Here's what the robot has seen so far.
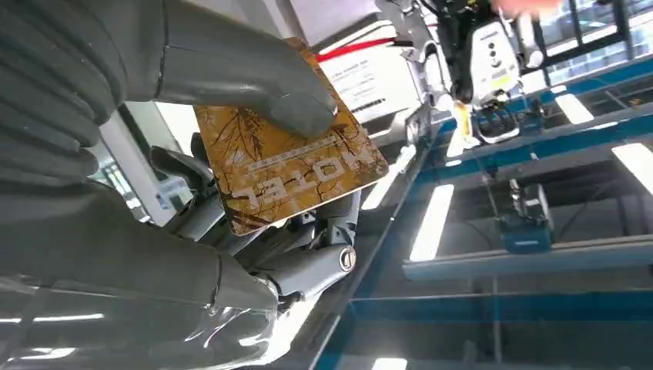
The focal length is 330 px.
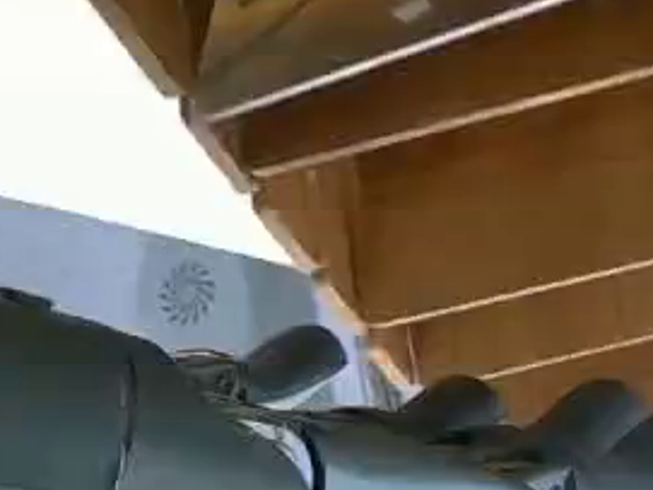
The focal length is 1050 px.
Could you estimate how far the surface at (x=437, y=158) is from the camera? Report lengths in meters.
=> I'd estimate 0.23 m.
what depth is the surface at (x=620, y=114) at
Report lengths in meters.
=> Estimated at 0.22 m.
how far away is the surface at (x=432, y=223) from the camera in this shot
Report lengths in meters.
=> I'd say 0.23 m.
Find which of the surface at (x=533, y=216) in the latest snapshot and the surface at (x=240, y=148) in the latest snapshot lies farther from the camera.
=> The surface at (x=533, y=216) in the latest snapshot lies farther out.
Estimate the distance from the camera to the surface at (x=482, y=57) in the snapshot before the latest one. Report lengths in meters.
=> 1.68 m from the camera.
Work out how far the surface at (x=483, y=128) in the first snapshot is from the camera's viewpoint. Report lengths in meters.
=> Estimated at 1.92 m.
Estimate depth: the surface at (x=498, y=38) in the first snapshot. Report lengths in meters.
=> Looks like 1.66 m.
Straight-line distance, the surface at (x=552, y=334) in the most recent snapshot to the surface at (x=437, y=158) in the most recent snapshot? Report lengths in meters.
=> I get 0.05 m.
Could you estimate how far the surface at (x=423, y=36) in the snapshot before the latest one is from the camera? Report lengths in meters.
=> About 1.74 m.
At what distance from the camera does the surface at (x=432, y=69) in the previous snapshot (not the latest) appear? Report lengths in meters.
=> The surface at (x=432, y=69) in the previous snapshot (not the latest) sits about 1.79 m away.
